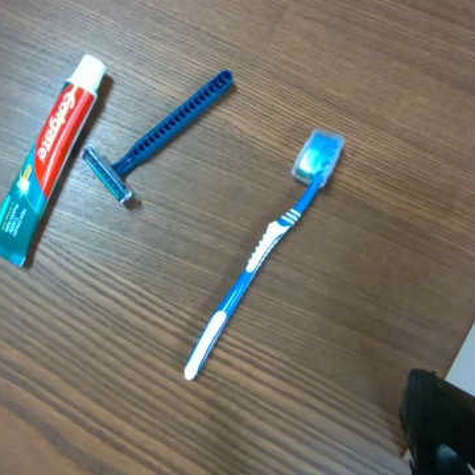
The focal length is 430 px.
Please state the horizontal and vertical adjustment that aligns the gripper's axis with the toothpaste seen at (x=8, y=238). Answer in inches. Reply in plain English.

To center the toothpaste seen at (x=8, y=238) on the tool axis, the gripper moves 4.9 in to the left and 2.0 in down.

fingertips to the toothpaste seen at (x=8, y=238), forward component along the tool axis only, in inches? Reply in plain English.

Moving straight along its axis, the tool tip reaches the level of the toothpaste seen at (x=8, y=238) after 7.1 in.

